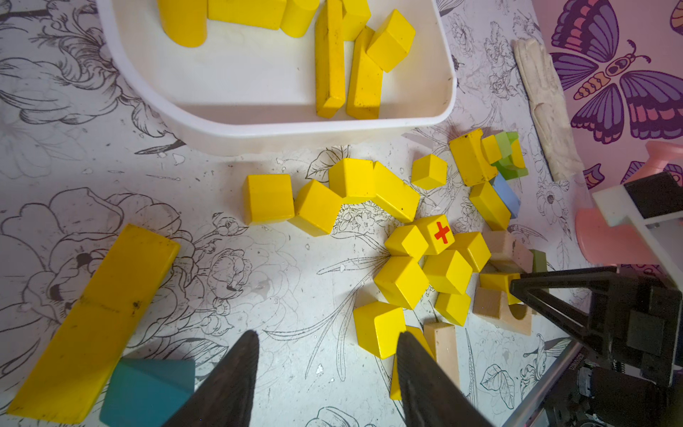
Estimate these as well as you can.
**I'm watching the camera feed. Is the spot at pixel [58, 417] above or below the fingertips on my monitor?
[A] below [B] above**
A

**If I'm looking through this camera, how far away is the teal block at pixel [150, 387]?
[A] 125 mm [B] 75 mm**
A

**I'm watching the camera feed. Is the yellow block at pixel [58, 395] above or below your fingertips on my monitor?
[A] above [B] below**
B

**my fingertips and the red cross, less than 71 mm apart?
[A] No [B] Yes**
A

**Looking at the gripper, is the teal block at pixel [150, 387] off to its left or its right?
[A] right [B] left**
B

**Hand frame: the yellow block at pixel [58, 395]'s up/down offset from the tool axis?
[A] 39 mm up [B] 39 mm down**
B

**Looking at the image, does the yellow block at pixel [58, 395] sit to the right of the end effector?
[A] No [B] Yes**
A

